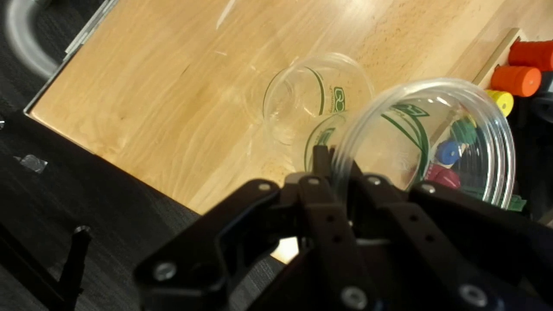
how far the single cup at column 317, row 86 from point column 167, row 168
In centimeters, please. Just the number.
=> 17.6
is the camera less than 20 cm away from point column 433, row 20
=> Nope
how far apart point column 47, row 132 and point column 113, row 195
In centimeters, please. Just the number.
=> 28.9
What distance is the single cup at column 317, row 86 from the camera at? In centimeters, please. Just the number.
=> 33.9
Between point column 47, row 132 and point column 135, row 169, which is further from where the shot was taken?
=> point column 47, row 132
